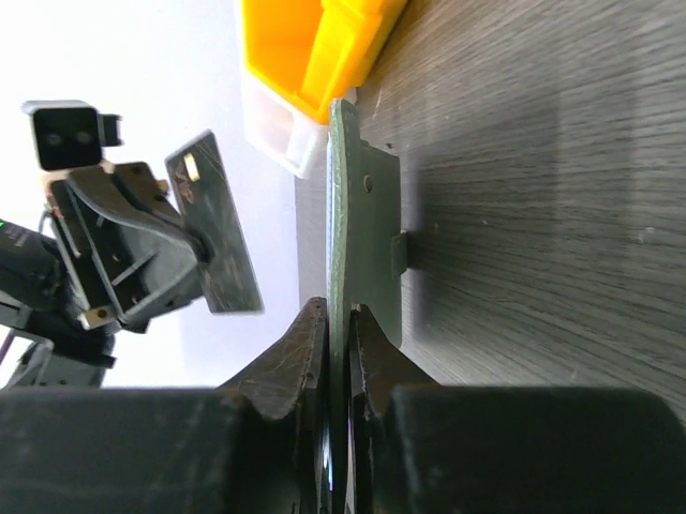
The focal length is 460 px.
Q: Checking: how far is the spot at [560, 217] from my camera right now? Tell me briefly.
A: Relative to the camera, the spot at [560, 217] sits at a depth of 5 in.
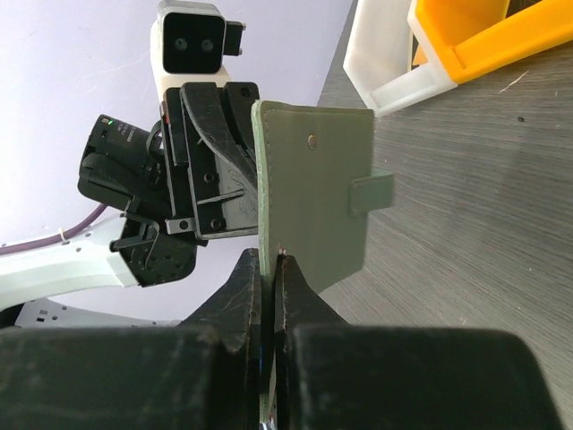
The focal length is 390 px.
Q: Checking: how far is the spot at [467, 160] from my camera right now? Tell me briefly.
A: Relative to the camera, the spot at [467, 160] sits at a depth of 13 in.
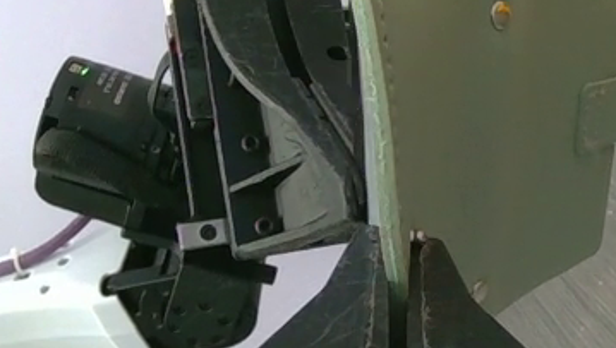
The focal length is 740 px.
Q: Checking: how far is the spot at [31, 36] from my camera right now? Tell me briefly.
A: Relative to the camera, the spot at [31, 36] sits at a depth of 28 in.
